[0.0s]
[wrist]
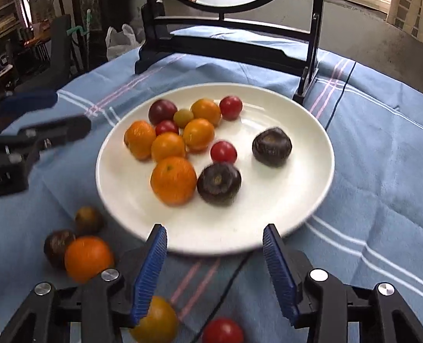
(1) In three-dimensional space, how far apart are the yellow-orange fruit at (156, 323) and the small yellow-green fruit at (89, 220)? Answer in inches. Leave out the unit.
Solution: 4.8
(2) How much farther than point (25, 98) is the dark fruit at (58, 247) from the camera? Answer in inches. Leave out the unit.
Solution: 1.3
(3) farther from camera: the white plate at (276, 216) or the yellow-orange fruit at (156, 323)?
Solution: white plate
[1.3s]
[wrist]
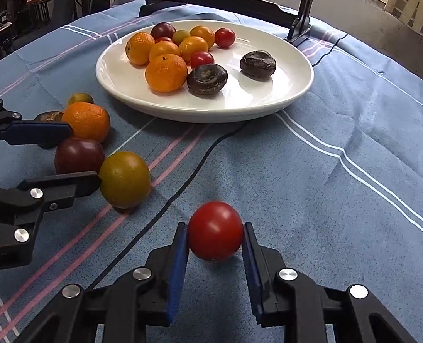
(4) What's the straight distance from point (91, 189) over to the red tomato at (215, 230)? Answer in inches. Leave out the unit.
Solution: 3.3
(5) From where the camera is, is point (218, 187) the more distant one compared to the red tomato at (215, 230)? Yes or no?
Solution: yes
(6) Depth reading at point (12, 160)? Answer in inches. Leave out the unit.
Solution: 7.0
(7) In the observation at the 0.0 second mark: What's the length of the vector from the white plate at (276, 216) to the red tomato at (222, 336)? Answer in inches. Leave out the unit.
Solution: 4.5
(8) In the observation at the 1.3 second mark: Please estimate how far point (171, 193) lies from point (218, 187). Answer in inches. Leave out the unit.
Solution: 1.4
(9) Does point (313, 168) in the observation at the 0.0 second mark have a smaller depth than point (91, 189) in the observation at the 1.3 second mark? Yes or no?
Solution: no
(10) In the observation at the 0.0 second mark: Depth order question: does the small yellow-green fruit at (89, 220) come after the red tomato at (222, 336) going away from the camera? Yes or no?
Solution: yes
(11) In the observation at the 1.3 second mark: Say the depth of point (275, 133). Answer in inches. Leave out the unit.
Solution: 8.6
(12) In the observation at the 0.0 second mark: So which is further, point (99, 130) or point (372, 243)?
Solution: point (99, 130)
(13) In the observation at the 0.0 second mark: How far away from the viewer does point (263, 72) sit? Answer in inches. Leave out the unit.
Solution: 16.8
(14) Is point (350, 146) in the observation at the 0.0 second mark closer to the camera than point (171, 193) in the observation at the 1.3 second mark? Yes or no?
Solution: no
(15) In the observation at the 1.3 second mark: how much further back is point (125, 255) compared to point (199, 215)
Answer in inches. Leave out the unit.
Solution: 1.0
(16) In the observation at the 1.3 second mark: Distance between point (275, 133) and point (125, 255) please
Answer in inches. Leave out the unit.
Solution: 6.6
